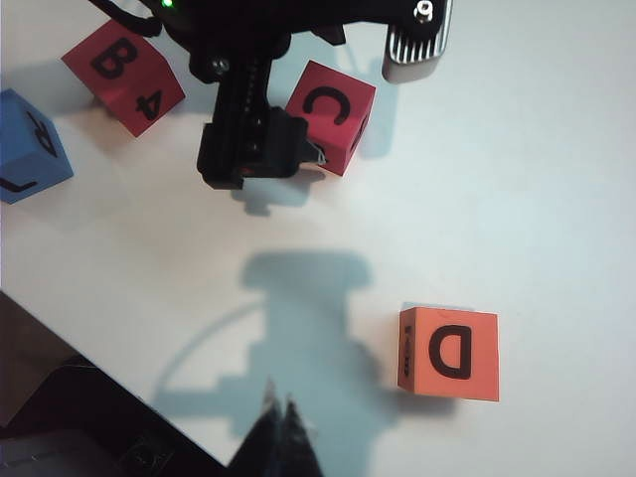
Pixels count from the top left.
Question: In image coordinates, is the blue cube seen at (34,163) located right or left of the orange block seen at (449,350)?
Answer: Left.

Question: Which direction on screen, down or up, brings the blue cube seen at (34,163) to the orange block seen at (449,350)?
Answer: Down.

